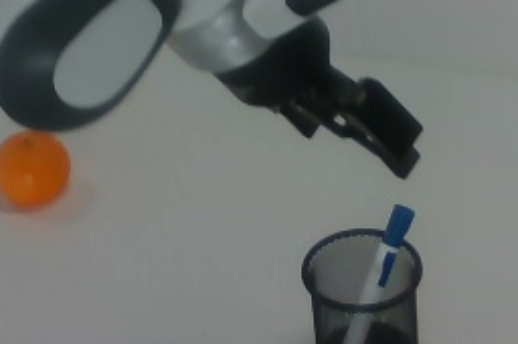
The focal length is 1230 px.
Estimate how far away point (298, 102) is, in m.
0.786
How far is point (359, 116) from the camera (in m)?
0.744
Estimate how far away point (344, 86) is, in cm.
76.2
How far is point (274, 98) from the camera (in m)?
0.755
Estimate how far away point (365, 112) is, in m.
0.745
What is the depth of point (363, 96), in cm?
74.7
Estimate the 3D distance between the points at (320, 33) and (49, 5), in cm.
20.4
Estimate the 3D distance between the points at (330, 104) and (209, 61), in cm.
9.4
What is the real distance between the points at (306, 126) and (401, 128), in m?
0.118
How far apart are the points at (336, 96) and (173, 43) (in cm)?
11.6
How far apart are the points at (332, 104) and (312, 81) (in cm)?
2.3
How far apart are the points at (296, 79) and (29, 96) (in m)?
0.190
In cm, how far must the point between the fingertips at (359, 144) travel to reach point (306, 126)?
4.4
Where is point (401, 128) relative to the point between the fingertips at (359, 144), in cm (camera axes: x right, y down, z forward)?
1.5, -1.3, -8.2
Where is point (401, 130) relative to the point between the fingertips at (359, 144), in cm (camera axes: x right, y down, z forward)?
1.5, -1.2, -8.3
